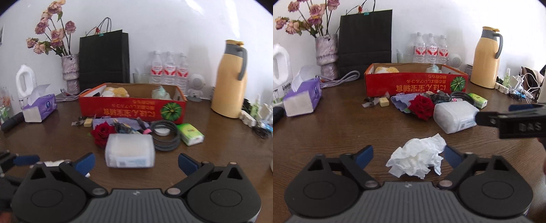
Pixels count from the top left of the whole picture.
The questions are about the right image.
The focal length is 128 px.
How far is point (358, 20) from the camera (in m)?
0.430
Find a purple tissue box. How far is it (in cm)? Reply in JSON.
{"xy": [301, 97], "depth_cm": 25.0}
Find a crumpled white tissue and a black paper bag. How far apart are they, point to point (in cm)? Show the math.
Crumpled white tissue: pixel (417, 157), depth ≈ 14.0 cm
Black paper bag: pixel (366, 40), depth ≈ 48.4 cm
Difference in the image plane ≈ 43.0 cm
Depth difference = 48.4 - 14.0 = 34.4 cm
Total distance = √(difference in the image plane² + depth difference²) = √(43.0² + 34.4²) = 55.1 cm
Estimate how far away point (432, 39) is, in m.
0.585
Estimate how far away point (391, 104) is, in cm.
33.8
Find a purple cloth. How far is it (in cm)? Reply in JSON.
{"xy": [402, 101], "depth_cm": 30.7}
